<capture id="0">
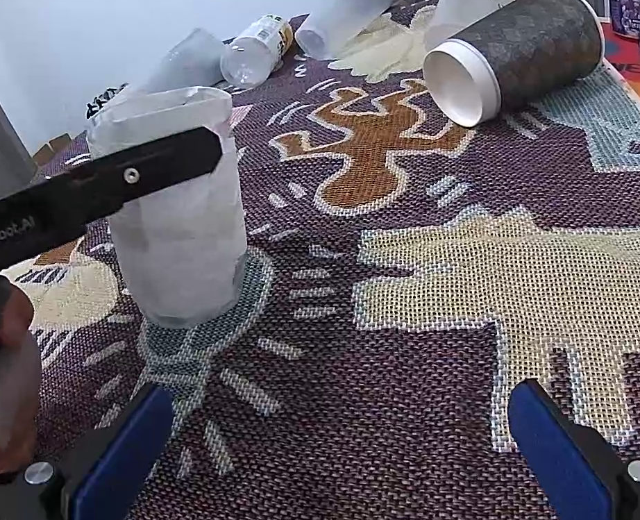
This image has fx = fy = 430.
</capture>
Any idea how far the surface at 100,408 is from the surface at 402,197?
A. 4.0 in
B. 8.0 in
B
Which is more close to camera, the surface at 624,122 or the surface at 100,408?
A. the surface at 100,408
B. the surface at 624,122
A
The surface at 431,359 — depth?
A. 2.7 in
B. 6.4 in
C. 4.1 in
B
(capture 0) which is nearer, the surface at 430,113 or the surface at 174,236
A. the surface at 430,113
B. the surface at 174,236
B
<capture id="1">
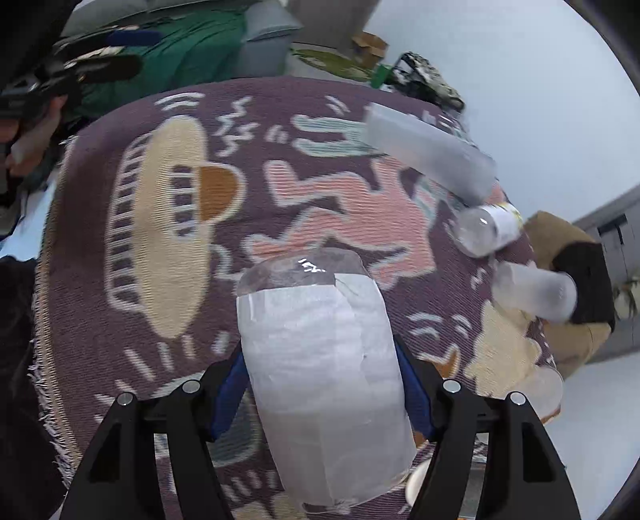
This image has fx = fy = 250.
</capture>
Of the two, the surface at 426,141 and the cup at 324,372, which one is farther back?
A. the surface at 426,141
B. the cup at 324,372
A
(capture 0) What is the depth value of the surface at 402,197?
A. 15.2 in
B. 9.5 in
B
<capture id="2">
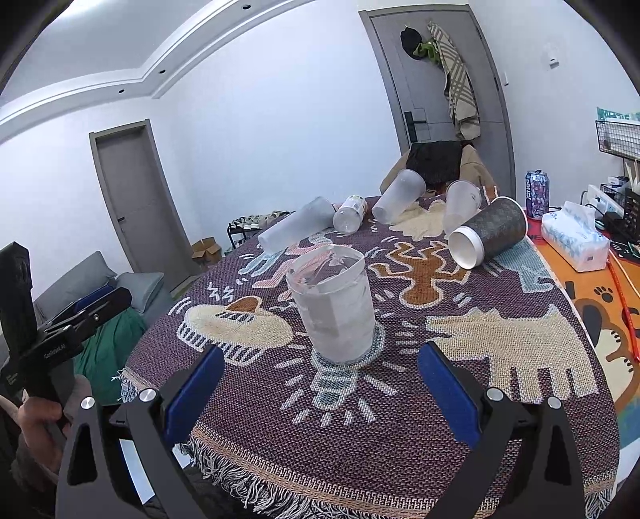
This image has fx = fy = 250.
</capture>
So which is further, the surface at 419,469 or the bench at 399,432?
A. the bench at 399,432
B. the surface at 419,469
A
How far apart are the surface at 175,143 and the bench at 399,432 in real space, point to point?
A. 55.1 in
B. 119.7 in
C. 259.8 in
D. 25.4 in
B
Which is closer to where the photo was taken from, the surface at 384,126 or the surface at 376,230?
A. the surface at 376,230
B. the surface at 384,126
A
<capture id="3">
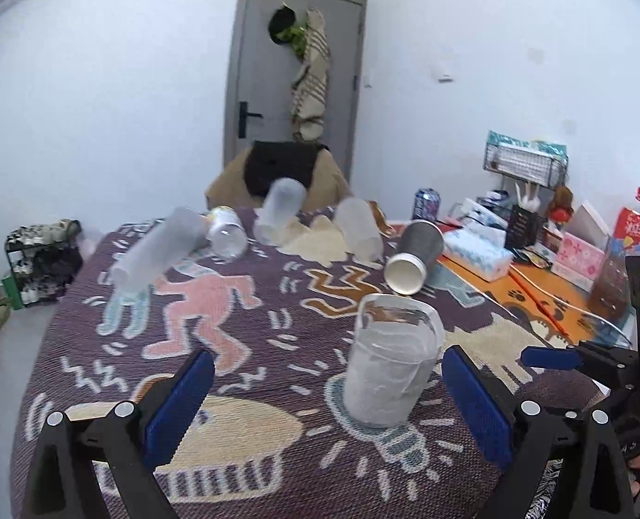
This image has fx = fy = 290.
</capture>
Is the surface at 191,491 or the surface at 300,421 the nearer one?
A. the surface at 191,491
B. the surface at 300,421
A
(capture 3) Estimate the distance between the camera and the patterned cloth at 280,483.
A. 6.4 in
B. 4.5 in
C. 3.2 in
A
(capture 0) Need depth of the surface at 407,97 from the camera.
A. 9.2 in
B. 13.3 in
B
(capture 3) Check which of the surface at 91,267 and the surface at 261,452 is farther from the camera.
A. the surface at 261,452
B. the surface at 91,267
B
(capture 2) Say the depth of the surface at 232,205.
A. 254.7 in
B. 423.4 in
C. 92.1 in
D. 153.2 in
C
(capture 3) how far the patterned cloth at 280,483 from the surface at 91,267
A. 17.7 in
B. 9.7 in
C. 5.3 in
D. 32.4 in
A
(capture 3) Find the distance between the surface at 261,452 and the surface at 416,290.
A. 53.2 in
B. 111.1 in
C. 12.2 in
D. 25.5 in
C
